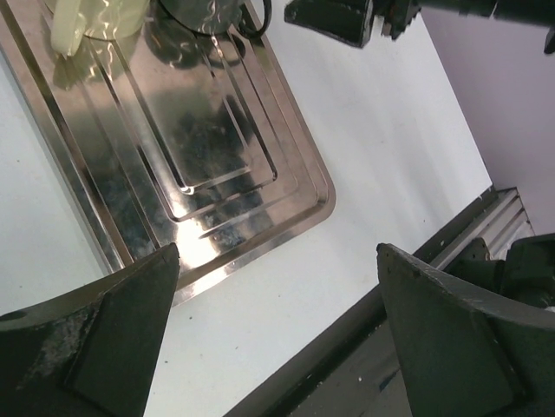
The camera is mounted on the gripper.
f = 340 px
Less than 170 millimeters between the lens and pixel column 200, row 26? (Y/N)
N

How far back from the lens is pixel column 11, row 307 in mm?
It's roughly 236 millimeters from the lens.

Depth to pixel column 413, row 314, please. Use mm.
Around 108 millimeters.

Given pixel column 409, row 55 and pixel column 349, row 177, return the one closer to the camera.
Pixel column 349, row 177 is in front.

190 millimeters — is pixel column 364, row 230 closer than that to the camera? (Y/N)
N

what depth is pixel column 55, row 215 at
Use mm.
Roughly 261 millimeters.

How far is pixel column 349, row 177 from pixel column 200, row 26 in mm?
It's about 248 millimeters.

